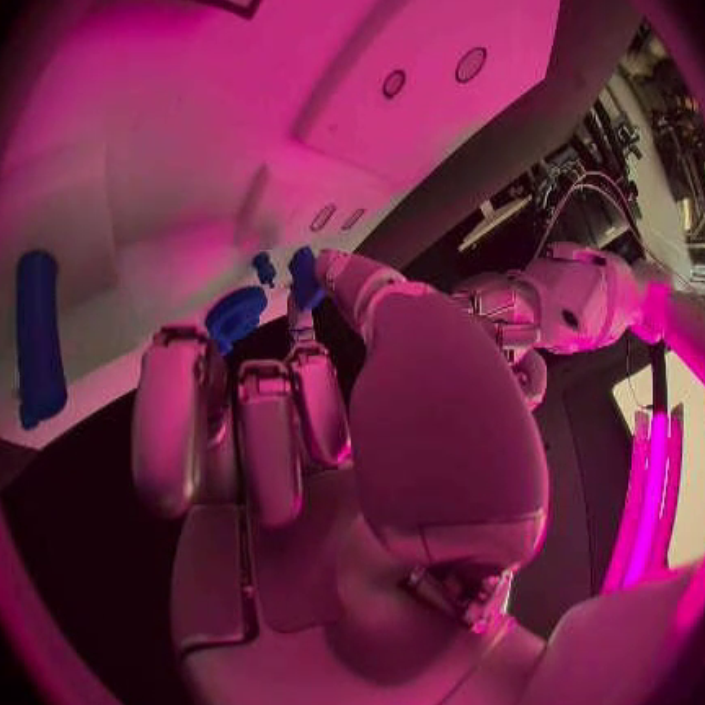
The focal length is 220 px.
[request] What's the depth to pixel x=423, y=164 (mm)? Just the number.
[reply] 147
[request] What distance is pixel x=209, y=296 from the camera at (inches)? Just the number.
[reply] 5.6
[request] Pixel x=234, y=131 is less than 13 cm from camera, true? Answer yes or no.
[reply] Yes
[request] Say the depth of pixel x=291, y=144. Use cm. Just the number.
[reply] 7.7
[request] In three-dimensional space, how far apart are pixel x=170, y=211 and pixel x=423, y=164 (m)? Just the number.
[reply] 0.174
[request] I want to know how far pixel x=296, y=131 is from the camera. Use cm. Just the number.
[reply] 7.3
